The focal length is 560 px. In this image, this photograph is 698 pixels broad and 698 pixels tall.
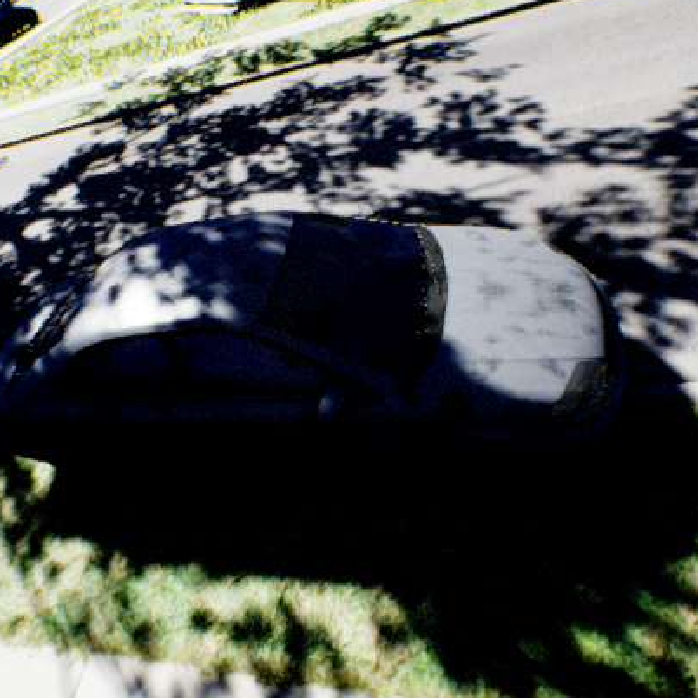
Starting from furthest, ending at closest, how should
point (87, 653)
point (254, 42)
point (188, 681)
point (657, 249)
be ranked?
1. point (254, 42)
2. point (657, 249)
3. point (87, 653)
4. point (188, 681)

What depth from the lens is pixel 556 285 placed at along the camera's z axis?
3884 mm

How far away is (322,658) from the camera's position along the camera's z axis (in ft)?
11.3

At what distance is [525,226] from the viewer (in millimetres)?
5880

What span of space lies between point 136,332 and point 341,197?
14.0 feet

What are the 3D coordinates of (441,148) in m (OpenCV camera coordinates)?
(1.20, -2.70, 7.41)

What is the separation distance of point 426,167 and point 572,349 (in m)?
4.36

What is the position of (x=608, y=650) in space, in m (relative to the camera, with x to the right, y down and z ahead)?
(1.33, 1.55, 3.19)

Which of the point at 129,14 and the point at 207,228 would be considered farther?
the point at 129,14

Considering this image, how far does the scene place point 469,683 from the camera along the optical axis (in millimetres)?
3215

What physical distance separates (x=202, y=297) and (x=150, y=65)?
14183 mm

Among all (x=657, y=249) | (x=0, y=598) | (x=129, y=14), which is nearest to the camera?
(x=0, y=598)

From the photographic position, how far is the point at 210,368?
359 cm

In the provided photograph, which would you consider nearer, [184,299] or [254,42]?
[184,299]

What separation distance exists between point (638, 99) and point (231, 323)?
623cm

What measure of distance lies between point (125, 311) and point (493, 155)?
5110 millimetres

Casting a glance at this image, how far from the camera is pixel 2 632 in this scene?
157 inches

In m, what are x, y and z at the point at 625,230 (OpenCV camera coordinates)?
(2.57, -1.15, 5.49)

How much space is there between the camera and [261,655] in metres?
3.52

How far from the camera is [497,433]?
3393mm

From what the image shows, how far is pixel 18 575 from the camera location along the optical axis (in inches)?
169

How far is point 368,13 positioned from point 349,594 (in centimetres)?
1264

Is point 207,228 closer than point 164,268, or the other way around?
point 164,268
